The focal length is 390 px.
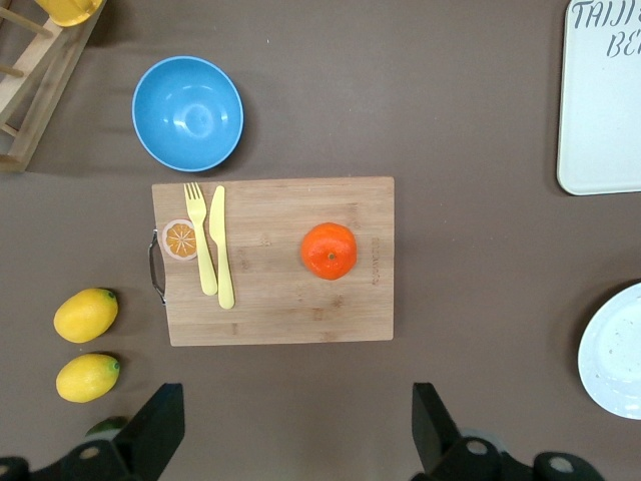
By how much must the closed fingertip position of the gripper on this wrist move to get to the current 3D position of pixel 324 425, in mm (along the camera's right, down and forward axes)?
(11, 223, 447)

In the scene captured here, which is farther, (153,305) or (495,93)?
(153,305)

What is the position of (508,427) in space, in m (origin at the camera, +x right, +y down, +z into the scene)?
(0.295, 0.292, 0.616)

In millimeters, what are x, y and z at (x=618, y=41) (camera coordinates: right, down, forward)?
(386, -266, 505)

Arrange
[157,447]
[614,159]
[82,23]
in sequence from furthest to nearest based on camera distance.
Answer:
[614,159], [82,23], [157,447]

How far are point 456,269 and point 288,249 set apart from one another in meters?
0.244

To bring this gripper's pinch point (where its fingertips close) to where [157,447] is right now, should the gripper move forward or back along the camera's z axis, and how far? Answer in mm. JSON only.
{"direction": "back", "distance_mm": 37}

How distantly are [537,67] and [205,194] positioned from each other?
0.476 meters

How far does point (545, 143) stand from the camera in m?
0.531

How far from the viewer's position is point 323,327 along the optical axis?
568 mm

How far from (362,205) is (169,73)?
0.965 feet

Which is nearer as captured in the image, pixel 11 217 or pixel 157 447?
pixel 157 447

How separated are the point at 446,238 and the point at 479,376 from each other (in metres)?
0.226

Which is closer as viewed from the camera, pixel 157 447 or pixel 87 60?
pixel 157 447

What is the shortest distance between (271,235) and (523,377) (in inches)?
17.48

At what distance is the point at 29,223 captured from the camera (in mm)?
546

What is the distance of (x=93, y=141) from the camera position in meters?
0.526

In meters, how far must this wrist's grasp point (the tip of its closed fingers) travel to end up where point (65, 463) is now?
0.086

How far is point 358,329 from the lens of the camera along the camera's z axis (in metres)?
0.569

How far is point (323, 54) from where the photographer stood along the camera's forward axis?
50.7cm

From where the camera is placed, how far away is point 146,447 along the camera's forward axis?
0.390 feet

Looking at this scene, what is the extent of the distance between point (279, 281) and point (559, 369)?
453mm

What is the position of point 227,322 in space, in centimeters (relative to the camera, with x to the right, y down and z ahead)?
(-14.0, 11.3, 56.6)

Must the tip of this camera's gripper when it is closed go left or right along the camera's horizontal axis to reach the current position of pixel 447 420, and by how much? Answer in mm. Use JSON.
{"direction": "right", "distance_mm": 49}

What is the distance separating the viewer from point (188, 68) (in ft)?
1.551

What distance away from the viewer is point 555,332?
23.04 inches

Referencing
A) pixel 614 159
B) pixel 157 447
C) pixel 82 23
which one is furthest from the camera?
pixel 614 159
